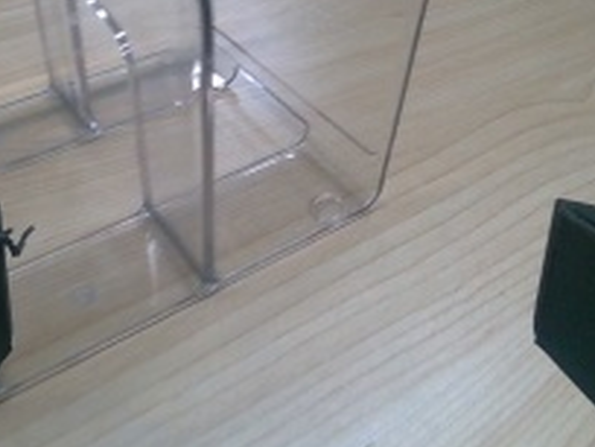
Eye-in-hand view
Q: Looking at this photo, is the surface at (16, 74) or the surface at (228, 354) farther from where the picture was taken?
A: the surface at (16, 74)
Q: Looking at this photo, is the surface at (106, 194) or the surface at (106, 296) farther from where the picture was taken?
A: the surface at (106, 194)
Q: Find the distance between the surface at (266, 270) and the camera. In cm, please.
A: 23.3 cm
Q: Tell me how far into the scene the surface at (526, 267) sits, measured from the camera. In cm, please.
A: 24.8 cm
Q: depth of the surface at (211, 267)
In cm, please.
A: 22.5 cm
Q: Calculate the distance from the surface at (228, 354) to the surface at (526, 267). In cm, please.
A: 11.7 cm
